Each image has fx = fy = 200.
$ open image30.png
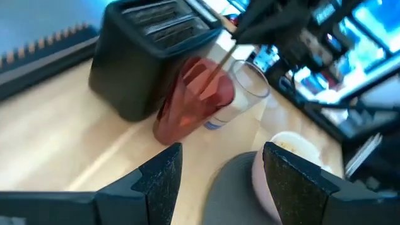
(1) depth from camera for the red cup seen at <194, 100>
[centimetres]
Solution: 27.7 cm
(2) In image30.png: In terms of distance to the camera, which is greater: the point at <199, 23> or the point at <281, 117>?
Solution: The point at <281, 117>
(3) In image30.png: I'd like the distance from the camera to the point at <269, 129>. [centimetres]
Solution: 57.3 cm
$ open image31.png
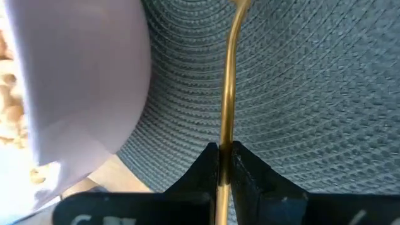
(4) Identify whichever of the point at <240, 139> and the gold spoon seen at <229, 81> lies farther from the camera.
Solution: The point at <240, 139>
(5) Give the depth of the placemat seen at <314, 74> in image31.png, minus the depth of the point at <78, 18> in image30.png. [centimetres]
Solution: -34.1 cm
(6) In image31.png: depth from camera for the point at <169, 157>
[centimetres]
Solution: 17.7 cm
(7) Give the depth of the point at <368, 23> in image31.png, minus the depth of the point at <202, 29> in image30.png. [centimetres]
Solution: -28.6 cm
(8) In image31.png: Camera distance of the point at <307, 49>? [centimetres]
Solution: 10.2 cm
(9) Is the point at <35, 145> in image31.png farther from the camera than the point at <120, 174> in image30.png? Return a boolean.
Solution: False
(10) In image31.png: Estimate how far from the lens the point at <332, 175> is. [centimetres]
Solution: 10.6 cm
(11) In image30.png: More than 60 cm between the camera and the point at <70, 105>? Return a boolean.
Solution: False
